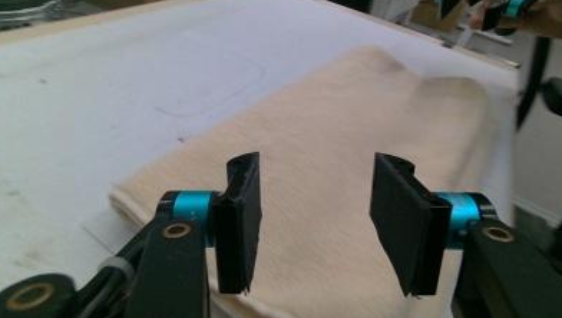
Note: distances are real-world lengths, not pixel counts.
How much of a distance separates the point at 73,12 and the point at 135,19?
6.388ft

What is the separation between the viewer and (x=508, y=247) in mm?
62

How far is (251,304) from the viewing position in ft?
0.525

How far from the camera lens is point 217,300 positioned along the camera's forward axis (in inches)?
6.52

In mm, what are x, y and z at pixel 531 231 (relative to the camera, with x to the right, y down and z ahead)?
(272, 79, 329)

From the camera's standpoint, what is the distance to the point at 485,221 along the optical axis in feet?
0.232

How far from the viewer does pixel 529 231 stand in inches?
12.93

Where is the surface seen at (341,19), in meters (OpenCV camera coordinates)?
(0.113, -0.259, 0.576)

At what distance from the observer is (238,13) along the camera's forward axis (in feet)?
1.695

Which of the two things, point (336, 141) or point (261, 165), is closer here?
point (261, 165)

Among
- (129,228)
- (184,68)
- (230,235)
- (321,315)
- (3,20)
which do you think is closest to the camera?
(230,235)

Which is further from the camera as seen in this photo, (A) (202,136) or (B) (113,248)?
(A) (202,136)

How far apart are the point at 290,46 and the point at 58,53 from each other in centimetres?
27.9

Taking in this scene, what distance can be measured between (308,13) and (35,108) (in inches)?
18.18

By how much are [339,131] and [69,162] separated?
226 millimetres

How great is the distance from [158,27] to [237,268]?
17.13 inches

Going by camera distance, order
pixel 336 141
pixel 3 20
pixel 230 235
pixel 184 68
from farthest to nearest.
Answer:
1. pixel 3 20
2. pixel 184 68
3. pixel 336 141
4. pixel 230 235

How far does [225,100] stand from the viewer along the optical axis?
0.318 m

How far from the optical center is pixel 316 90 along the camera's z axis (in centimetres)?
35.5

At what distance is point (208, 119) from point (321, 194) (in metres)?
0.128

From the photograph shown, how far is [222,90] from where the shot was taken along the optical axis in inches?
13.04

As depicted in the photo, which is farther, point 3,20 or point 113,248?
point 3,20

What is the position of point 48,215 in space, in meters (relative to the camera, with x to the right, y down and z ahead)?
(-0.144, 0.035, 0.193)
